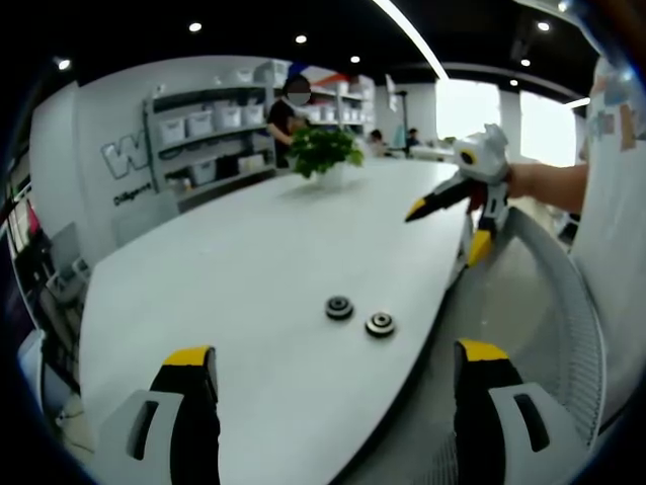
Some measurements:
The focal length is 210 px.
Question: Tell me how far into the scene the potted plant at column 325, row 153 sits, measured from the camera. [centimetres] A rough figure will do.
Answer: ~86 centimeters

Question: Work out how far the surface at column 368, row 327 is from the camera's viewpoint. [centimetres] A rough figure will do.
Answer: ~28 centimeters

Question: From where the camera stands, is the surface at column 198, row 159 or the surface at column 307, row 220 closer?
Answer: the surface at column 307, row 220

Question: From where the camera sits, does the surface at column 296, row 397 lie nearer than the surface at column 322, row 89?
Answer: yes

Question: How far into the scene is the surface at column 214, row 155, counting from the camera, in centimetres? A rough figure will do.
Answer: ~239 centimeters

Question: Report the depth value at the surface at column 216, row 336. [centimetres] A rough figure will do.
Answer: ~30 centimeters

